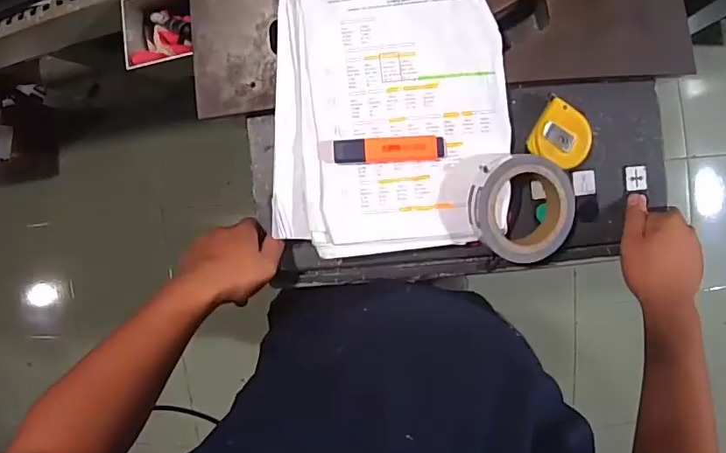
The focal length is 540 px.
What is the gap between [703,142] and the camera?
1417mm

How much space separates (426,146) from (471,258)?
0.475ft

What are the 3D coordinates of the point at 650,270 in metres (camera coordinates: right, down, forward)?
(0.284, 0.043, 0.477)

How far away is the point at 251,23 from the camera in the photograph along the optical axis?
576 mm

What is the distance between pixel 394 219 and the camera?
56.7 centimetres

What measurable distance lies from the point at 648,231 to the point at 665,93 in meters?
1.153

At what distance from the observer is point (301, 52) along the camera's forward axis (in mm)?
560

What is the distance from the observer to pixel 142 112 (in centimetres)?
151.0

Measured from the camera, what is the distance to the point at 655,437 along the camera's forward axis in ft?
1.376

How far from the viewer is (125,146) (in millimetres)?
1556

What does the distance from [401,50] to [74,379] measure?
45.0 centimetres

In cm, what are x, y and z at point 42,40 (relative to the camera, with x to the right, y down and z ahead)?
(-48.2, -28.7, 68.3)

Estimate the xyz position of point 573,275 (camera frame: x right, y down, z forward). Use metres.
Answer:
(0.611, 0.142, 1.475)

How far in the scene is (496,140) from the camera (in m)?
0.560

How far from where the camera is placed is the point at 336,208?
565mm

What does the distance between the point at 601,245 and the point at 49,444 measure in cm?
59.5
